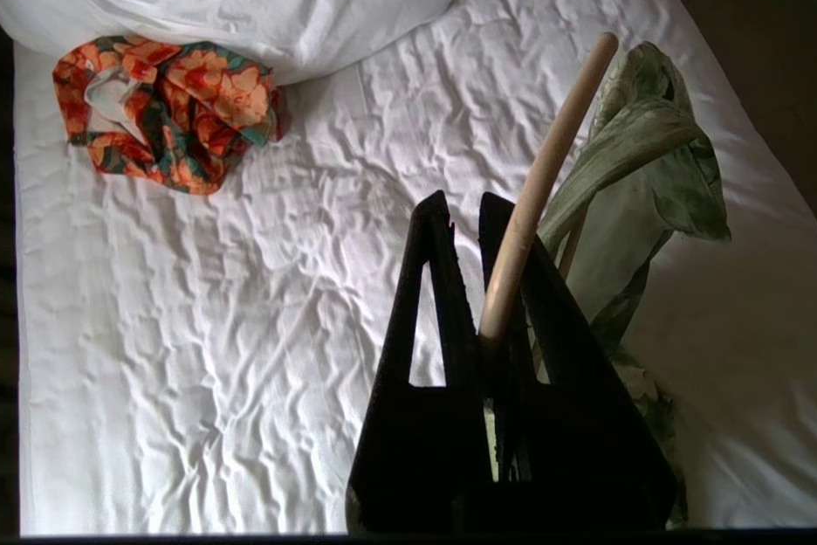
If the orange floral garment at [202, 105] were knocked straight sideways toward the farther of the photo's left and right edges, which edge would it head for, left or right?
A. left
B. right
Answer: B
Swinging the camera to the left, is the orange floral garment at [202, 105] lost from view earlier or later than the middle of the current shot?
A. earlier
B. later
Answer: B
